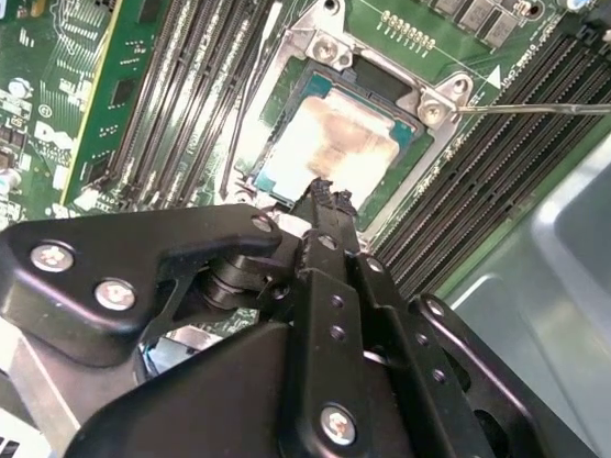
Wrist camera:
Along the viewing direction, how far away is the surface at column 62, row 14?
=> 15.4 centimeters
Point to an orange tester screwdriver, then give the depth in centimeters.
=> The camera can't see the orange tester screwdriver from here.
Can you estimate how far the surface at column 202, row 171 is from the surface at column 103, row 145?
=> 4.1 centimeters
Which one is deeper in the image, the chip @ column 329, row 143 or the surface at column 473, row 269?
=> the surface at column 473, row 269
